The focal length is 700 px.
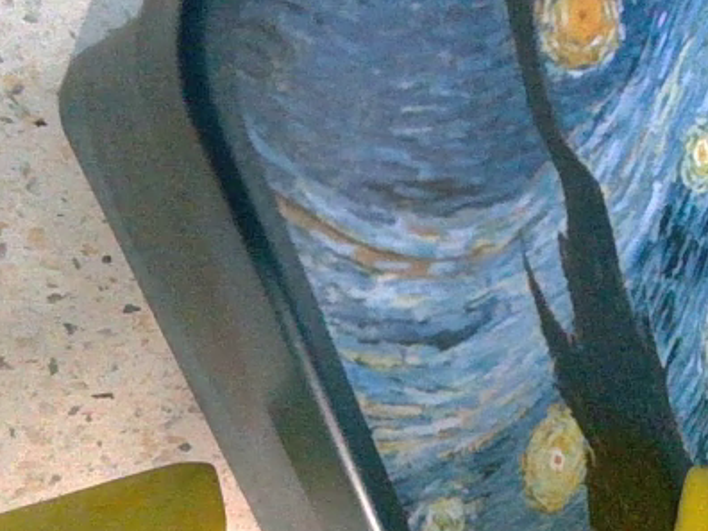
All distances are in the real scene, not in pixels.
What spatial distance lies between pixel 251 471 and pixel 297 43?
0.077 meters

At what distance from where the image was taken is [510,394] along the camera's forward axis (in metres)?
0.068

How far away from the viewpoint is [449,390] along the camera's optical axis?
6.5 centimetres

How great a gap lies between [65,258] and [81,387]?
2.2 cm

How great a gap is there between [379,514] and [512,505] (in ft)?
0.053

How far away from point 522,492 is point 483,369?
0.61 inches

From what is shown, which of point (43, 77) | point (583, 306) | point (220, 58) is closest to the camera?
point (220, 58)

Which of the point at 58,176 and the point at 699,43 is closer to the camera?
the point at 699,43

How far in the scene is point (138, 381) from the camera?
12.7 centimetres

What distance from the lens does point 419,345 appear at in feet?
0.204

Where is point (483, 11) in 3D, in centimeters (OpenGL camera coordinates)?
(1.2, 2.3, -6.0)

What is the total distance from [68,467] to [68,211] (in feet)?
0.140

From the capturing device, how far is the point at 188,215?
6.7 cm

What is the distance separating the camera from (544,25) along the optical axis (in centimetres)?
6.4

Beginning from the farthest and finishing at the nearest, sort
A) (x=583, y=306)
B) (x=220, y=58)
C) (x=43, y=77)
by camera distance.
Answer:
(x=43, y=77), (x=583, y=306), (x=220, y=58)

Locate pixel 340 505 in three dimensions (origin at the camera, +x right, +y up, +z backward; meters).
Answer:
(-0.001, -0.024, -0.070)

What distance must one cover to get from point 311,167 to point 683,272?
0.051 m

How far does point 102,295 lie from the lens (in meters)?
0.122

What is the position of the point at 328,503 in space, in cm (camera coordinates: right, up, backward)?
(-0.3, -2.5, -7.5)

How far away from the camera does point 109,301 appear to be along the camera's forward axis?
123 millimetres

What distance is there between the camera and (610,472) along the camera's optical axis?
0.078 m

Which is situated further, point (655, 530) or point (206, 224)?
point (655, 530)

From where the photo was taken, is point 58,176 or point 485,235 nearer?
point 485,235
